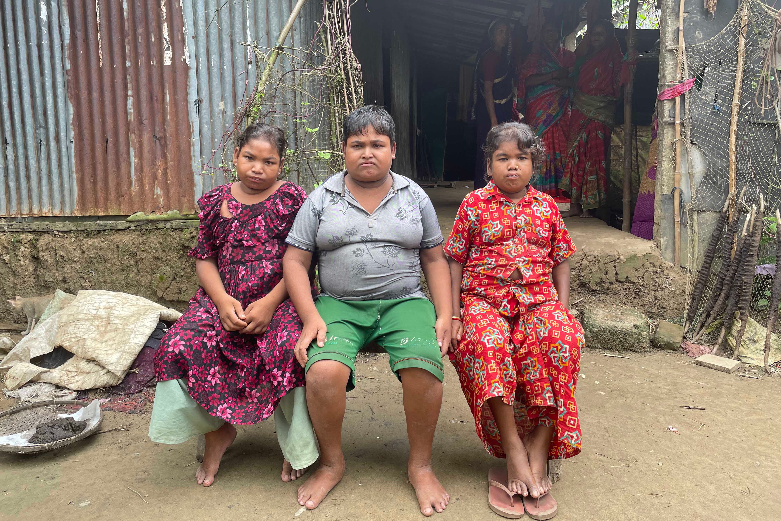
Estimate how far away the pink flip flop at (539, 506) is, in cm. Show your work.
Edges: (523, 506), (557, 506)
Real size ≈ 12.1 cm
Apparent size = 557 - 523 = 34 px
Focal length ≈ 530 px
Distance from the camera = focal length * real size / apparent size = 530 * 12.1 / 34 = 188.6 cm
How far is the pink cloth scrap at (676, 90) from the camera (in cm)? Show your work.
Edges: (656, 98), (694, 83)
Real size ≈ 28.6 cm
Apparent size = sqrt((694 - 656)^2 + (98 - 83)^2) = 41 px
Distance from the camera = focal length * real size / apparent size = 530 * 28.6 / 41 = 369.7 cm
